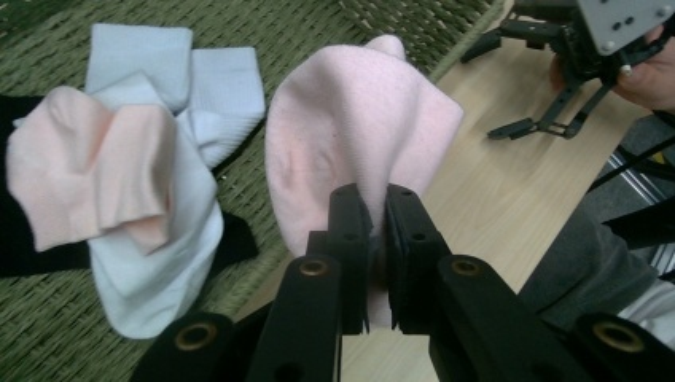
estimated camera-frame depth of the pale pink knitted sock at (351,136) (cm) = 11.3
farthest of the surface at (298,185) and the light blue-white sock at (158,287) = light blue-white sock at (158,287)
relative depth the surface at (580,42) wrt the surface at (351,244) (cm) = 20.0
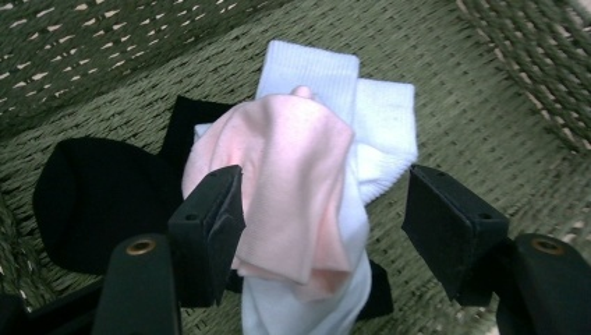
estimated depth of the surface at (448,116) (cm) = 24.6
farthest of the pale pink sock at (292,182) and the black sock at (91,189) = black sock
